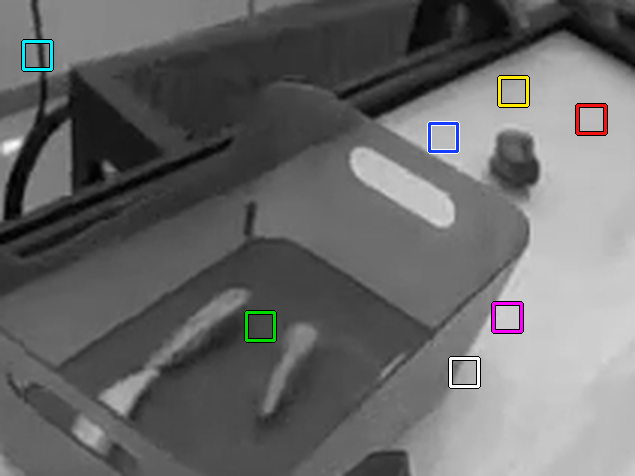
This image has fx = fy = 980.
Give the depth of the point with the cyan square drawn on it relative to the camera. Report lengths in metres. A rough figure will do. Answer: 2.26 m.
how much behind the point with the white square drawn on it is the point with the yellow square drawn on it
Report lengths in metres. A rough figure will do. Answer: 0.21 m.
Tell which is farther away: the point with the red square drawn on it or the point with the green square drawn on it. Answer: The point with the red square drawn on it.
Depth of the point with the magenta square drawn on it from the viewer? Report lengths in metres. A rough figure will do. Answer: 0.48 m.
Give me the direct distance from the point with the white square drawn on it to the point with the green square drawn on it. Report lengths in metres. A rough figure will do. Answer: 0.10 m.
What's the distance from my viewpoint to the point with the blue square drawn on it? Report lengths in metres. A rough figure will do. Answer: 0.59 m.
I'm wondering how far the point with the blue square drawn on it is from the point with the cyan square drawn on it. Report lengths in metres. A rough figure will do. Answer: 1.82 m.
